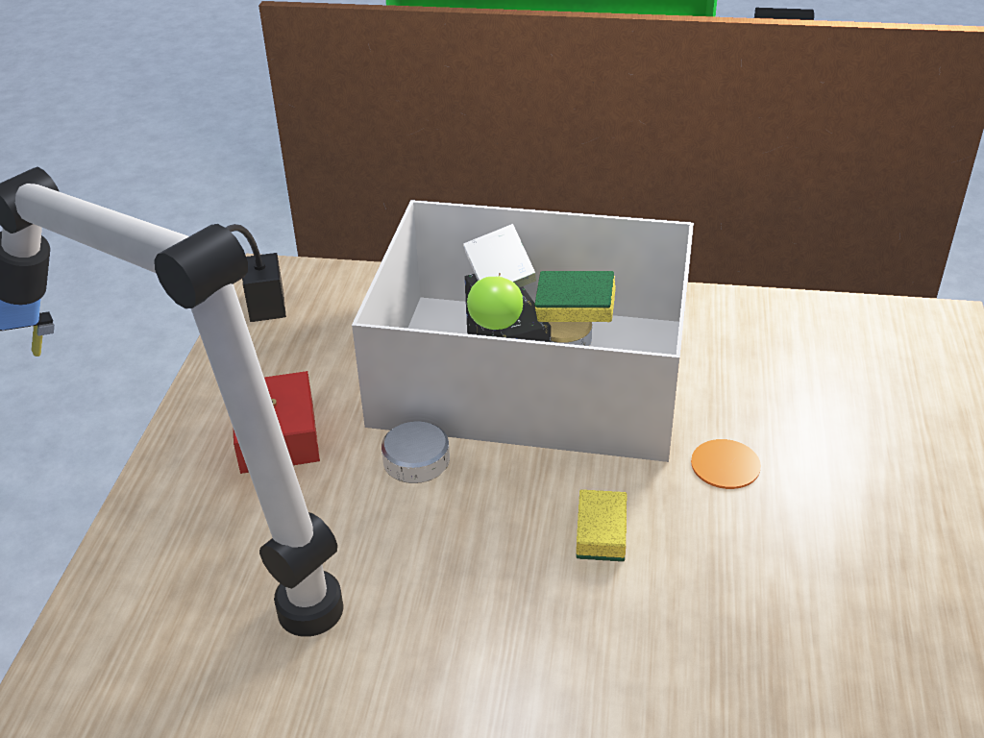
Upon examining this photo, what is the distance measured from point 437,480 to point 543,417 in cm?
15.5

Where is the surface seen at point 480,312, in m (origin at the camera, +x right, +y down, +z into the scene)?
(-0.014, -0.072, 1.441)

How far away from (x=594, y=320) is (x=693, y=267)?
605 mm

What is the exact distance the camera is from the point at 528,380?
1390 mm

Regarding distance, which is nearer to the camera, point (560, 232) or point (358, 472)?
point (358, 472)

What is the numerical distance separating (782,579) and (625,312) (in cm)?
51.8

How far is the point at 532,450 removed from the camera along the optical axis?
4.773ft

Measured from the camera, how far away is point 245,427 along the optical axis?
3.555ft

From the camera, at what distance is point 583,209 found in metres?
1.98

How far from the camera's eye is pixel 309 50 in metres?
1.87

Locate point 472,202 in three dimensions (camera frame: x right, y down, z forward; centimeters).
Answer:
(-3.5, -29.6, 200.4)

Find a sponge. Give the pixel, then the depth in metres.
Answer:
(602, 526), 1.311 metres

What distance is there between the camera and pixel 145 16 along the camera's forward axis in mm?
4837

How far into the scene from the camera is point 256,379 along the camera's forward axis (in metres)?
1.07

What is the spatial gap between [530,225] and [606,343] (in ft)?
0.66

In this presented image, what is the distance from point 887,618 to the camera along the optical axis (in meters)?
1.24

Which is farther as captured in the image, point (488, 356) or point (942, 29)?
point (942, 29)

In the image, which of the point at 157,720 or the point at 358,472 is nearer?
the point at 157,720
